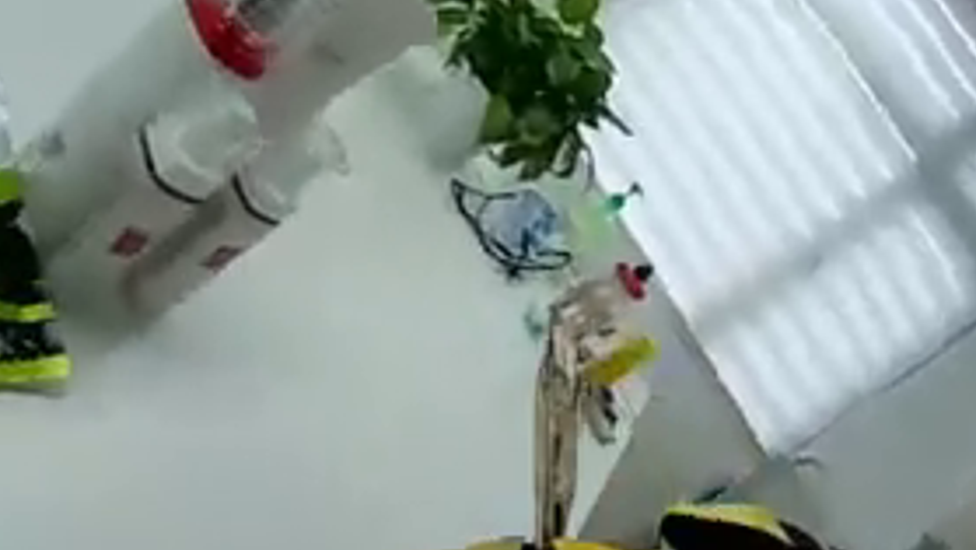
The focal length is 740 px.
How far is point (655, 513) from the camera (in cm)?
239.9
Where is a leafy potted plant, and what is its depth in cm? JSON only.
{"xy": [519, 33], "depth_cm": 110.2}
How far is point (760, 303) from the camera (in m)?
2.47
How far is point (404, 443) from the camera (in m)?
0.48
